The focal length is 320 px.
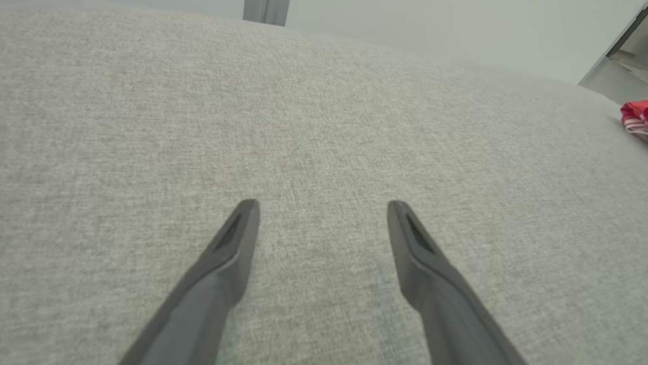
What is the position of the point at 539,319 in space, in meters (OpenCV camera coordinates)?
(0.085, 0.054, 0.123)

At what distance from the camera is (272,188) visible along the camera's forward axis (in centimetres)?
12.8

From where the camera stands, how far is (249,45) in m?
0.218

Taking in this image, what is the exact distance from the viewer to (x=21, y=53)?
0.145 m

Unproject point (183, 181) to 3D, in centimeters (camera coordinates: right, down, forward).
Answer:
(-5.2, 0.0, 11.8)

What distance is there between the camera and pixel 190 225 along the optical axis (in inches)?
4.17

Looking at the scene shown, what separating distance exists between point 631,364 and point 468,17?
0.729m

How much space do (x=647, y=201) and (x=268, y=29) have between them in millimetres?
313

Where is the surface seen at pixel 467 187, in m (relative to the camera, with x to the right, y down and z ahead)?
(0.075, 0.003, 0.168)

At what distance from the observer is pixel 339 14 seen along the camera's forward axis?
59.5 cm

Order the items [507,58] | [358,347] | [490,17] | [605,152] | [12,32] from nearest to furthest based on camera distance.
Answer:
[358,347], [12,32], [605,152], [490,17], [507,58]

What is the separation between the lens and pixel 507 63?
2.673ft

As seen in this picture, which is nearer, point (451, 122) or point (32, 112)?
point (32, 112)

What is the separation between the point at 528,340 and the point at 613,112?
0.436 metres

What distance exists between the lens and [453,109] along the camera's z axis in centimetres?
23.3

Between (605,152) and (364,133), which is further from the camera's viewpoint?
(605,152)

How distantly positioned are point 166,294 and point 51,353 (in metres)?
0.029

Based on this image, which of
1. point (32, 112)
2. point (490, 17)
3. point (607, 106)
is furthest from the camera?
point (490, 17)

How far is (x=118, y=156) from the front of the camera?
11.7 centimetres

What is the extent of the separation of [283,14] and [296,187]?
1.741 ft

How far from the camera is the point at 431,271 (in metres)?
0.076

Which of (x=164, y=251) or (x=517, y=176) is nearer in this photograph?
(x=164, y=251)
